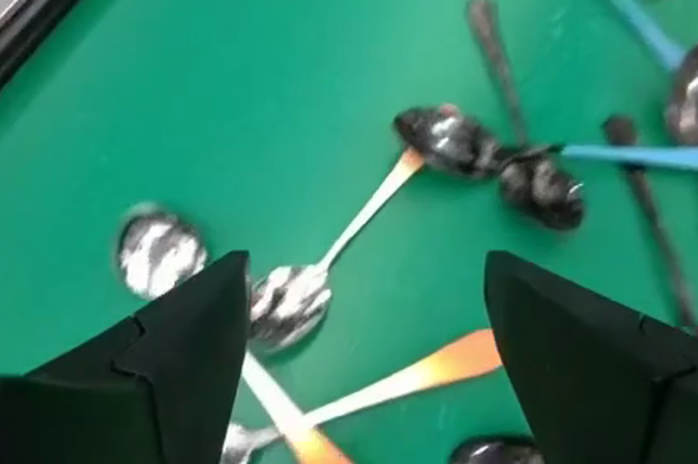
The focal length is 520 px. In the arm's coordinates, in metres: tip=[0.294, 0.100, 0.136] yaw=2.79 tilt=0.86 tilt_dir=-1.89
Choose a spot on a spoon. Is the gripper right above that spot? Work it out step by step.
Spoon: at (292, 296)
Spot straight below the gripper: (358, 378)
Gap right in the picture ≈ -0.029 m
Gap up in the picture ≈ 0.033 m
Picture right, in the arm's axes = (cos(yaw), sin(yaw)) = (cos(2.79), sin(2.79)) = (-0.939, 0.344)
Picture up, in the arm's axes = (-sin(yaw), cos(yaw)) = (-0.344, -0.939)
Move = gap right × picture right + gap up × picture up = -0.029 × (-0.939, 0.344) + 0.033 × (-0.344, -0.939) = (0.016, -0.041) m
Target = tip + move = (0.294, 0.100) + (0.016, -0.041) = (0.310, 0.059) m
Distance to move = √(0.016² + (-0.041)²) = 0.044 m
Lined up (within 0.02 m)? 0.044 ≥ 0.02, so no
